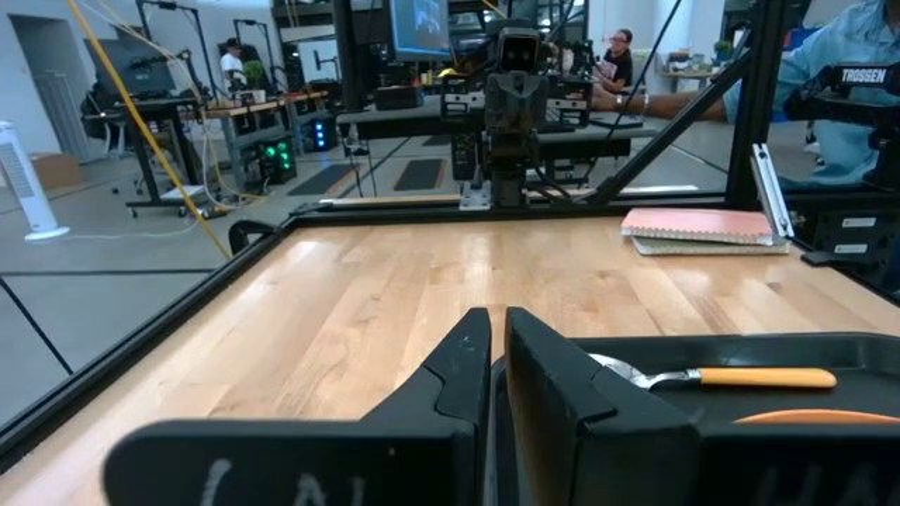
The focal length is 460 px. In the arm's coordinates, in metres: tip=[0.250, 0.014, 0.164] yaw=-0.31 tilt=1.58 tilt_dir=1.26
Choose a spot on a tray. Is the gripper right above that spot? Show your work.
Tray: at (861, 356)
Going straight down, the gripper lands: below the picture
Error right in the picture ≈ 0.298 m
Error up in the picture ≈ 0.211 m
Picture right, in the arm's axes = (cos(yaw), sin(yaw)) = (cos(-0.31), sin(-0.31)) = (0.952, -0.305)
Picture up, in the arm's axes = (-sin(yaw), cos(yaw)) = (0.305, 0.952)
Move = error right × picture right + error up × picture up = 0.298 × (0.952, -0.305) + 0.211 × (0.305, 0.952) = (0.348, 0.110) m
Goal = tip + move = (0.250, 0.014) + (0.348, 0.110) = (0.598, 0.124) m
Length of the move = √(0.348² + 0.110²) = 0.365 m
Lined up (within 0.02 m)? 0.365 ≥ 0.02, so no
